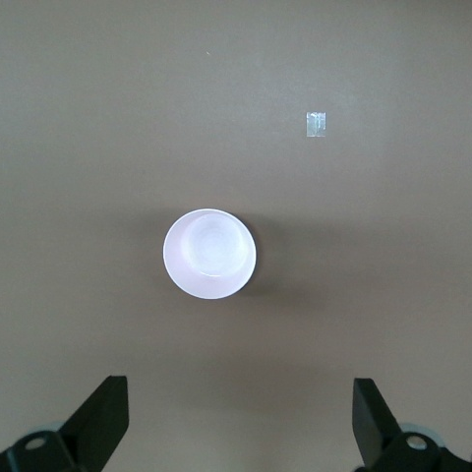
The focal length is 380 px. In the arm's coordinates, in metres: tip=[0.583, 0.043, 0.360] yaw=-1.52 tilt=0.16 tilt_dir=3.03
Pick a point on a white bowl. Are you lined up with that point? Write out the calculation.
White bowl: pixel (209, 255)
Spot straight below the gripper: (266, 218)
Gap right in the image ≈ -0.080 m
Gap up in the image ≈ -0.050 m
Image right, in the arm's axes = (cos(yaw), sin(yaw)) = (cos(-1.52), sin(-1.52)) = (0.051, -0.999)
Image up, in the arm's axes = (-sin(yaw), cos(yaw)) = (0.999, 0.051)
Move = gap right × image right + gap up × image up = -0.080 × (0.051, -0.999) + (-0.050) × (0.999, 0.051) = (-0.054, 0.077) m
Target = tip + move = (0.583, 0.043) + (-0.054, 0.077) = (0.529, 0.120) m
Distance to move = √((-0.054)² + 0.077²) = 0.094 m
Lined up (within 0.02 m)? 0.094 ≥ 0.02, so no
